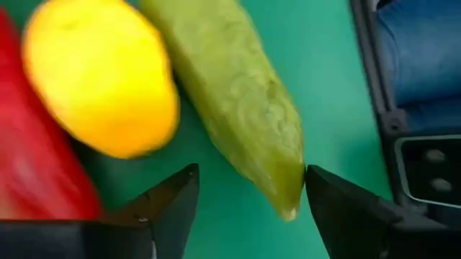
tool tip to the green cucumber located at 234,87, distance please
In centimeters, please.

Approximately 4.1 centimeters.

